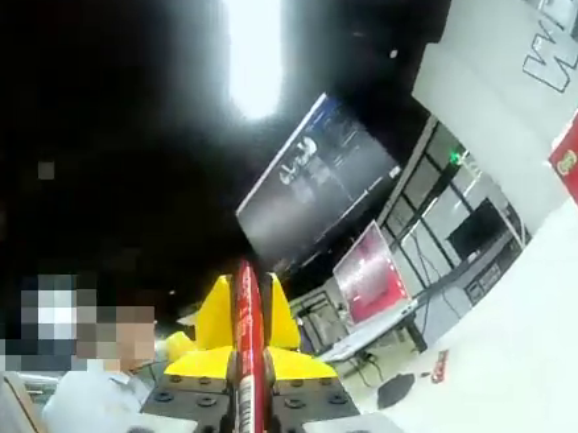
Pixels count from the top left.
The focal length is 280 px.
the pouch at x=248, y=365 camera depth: 0.10 m
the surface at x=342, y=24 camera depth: 1.88 m
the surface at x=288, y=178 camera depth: 0.94 m
